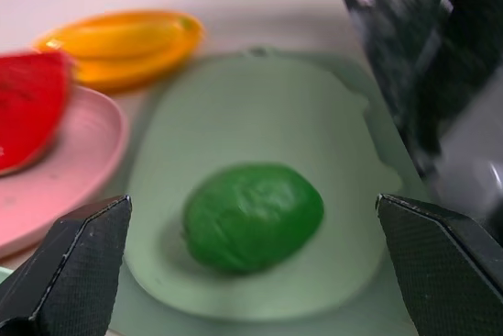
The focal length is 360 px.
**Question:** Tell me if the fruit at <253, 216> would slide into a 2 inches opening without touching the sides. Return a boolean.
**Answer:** False

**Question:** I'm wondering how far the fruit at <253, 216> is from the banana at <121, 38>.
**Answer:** 13.3 inches

